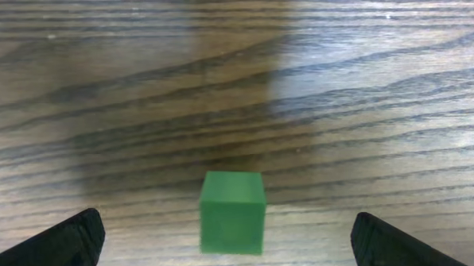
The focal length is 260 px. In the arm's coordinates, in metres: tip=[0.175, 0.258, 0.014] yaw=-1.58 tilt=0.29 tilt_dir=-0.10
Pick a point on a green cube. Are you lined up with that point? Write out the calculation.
Green cube: at (233, 213)
Spot straight below the gripper: (229, 220)
Gap right in the picture ≈ 0.002 m
Gap up in the picture ≈ 0.002 m
Picture right, in the arm's axes = (cos(yaw), sin(yaw)) = (cos(-1.58), sin(-1.58)) = (-0.009, -1.000)
Picture up, in the arm's axes = (-sin(yaw), cos(yaw)) = (1.000, -0.009)
Move = gap right × picture right + gap up × picture up = 0.002 × (-0.009, -1.000) + 0.002 × (1.000, -0.009) = (0.002, -0.002) m
New position = tip + move = (0.175, 0.258) + (0.002, -0.002) = (0.177, 0.256) m
Distance to move = √(0.002² + (-0.002)²) = 0.003 m
Lined up (within 0.02 m)? 0.003 < 0.02, so yes
